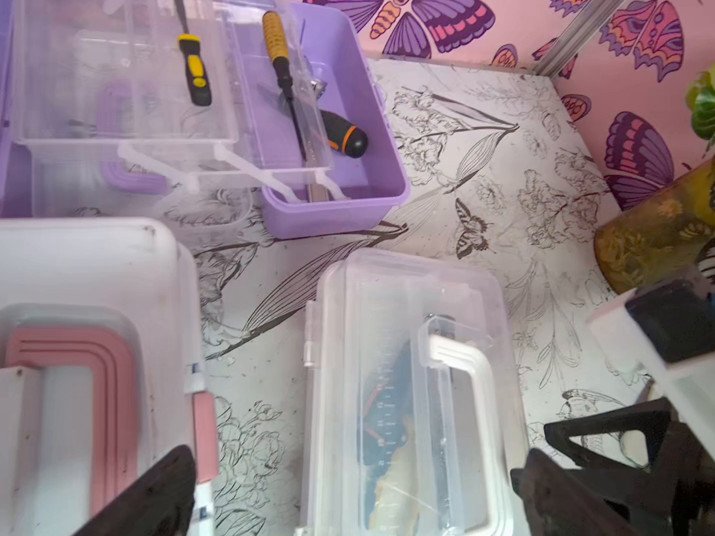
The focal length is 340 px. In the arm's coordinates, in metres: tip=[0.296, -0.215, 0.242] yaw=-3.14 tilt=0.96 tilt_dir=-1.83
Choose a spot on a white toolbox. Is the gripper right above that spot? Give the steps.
White toolbox: pixel (26, 294)
Where the gripper would land: (269, 453)
Gap right in the picture ~ -0.141 m
Gap up in the picture ~ 0.069 m
Picture right, in the arm's axes = (cos(yaw), sin(yaw)) = (cos(-3.14), sin(-3.14)) = (-1.000, -0.002)
Picture up, in the arm's axes = (-sin(yaw), cos(yaw)) = (0.002, -1.000)
Move = gap right * picture right + gap up * picture up = -0.141 * (-1.000, -0.002) + 0.069 * (0.002, -1.000) = (0.141, -0.069) m
New position = tip + move = (0.296, -0.215) + (0.141, -0.069) = (0.437, -0.284) m
Length of the move = sqrt(0.141**2 + (-0.069)**2) = 0.157 m
Lined up (within 0.02 m)? 0.157 >= 0.02, so no
